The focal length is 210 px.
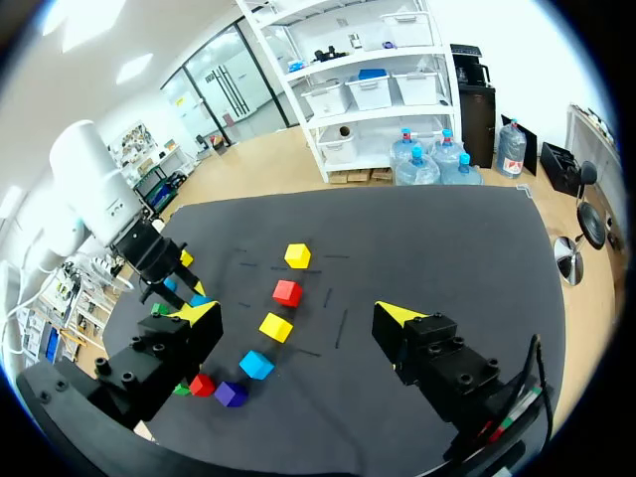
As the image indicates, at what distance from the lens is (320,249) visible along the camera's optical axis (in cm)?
36.9

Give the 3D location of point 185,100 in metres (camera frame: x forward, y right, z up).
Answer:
(3.638, -2.776, 3.054)

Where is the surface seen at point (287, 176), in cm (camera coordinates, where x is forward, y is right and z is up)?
(225.5, -17.8, 60.1)

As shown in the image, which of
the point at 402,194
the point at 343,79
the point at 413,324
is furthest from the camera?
the point at 343,79

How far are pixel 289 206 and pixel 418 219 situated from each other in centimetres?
28.8

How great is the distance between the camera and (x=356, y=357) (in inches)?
8.89

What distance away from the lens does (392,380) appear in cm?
18.7

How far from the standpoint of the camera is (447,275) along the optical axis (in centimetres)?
24.4

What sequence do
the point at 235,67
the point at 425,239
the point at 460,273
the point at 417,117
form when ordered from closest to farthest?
1. the point at 460,273
2. the point at 425,239
3. the point at 417,117
4. the point at 235,67

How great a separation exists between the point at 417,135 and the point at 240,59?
3.476 metres

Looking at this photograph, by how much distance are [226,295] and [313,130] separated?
5.967 feet

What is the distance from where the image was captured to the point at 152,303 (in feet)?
1.473

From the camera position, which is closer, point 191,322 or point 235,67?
point 191,322

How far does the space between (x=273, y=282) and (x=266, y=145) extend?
11.018ft

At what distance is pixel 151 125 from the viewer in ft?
11.281

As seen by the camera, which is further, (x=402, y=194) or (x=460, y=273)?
(x=402, y=194)

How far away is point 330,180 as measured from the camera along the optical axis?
1802mm

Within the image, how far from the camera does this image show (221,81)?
3167mm

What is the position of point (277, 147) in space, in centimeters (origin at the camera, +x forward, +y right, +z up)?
(303.0, -40.0, 128.1)

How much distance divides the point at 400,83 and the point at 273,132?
3.138m

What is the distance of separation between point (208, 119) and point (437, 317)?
524.4 cm

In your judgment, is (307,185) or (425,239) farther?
(307,185)

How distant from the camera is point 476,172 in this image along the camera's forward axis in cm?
77.0
